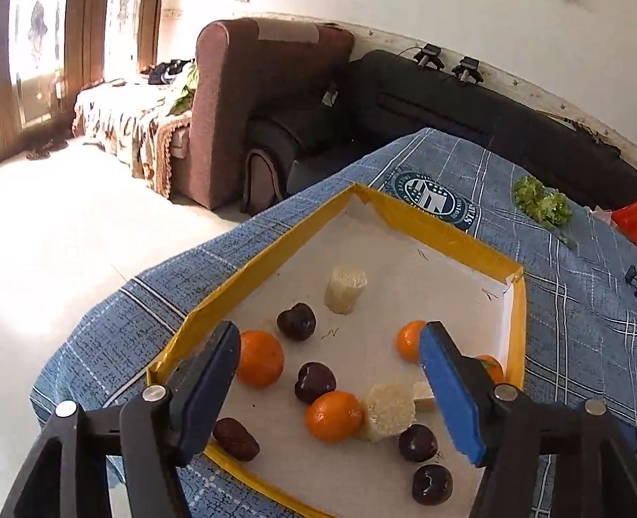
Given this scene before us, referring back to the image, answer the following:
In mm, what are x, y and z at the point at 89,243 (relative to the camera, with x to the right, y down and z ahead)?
(-1071, -55, 1261)

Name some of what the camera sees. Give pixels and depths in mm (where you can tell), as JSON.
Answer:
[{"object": "orange", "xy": [335, 416], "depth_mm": 179}, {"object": "pale cut chunk", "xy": [388, 412], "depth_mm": 187}, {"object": "pale floor", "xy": [12, 255]}, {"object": "lone pale chunk", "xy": [345, 289], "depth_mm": 265}]

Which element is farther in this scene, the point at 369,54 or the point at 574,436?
the point at 369,54

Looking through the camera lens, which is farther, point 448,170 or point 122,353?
point 448,170

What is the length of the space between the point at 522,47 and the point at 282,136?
135.8 centimetres

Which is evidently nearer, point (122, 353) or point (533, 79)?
point (122, 353)

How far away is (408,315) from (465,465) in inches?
5.83

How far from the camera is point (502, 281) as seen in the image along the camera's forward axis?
0.345 meters

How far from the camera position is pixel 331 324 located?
26.9cm

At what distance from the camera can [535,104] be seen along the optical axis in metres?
1.324

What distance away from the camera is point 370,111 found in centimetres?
153.9

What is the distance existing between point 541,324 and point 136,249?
145.7cm

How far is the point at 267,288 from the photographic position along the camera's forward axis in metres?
0.278

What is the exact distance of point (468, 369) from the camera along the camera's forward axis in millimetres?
85

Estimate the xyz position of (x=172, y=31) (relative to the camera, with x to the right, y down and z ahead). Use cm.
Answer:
(-140.9, -211.0, 231.9)

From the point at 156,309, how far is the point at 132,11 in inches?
127.70

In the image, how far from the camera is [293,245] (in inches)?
11.95

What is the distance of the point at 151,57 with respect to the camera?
245.3 centimetres
